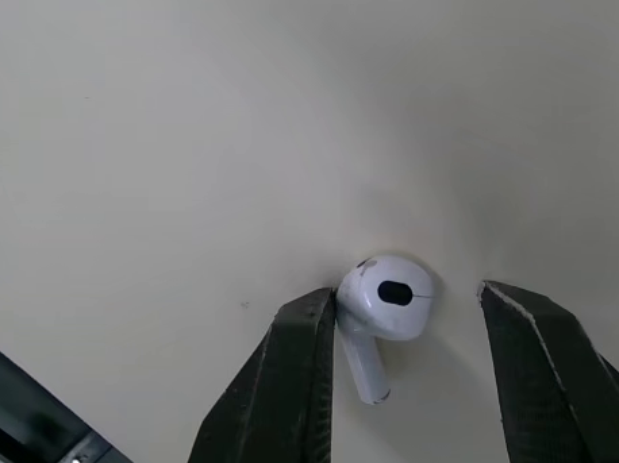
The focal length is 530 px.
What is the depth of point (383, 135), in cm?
10.2
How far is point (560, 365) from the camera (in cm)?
6.7
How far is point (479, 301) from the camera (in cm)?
11.1
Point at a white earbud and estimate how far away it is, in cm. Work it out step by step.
Position in the image: (387, 305)
Edges: (349, 365), (408, 258)
Apparent size = sqrt((408 - 349)^2 + (365 - 258)^2) = 122 px
True size: about 2.5 cm
Distance = focal length * true size / apparent size = 530 * 2.5 / 122 = 10.9 cm
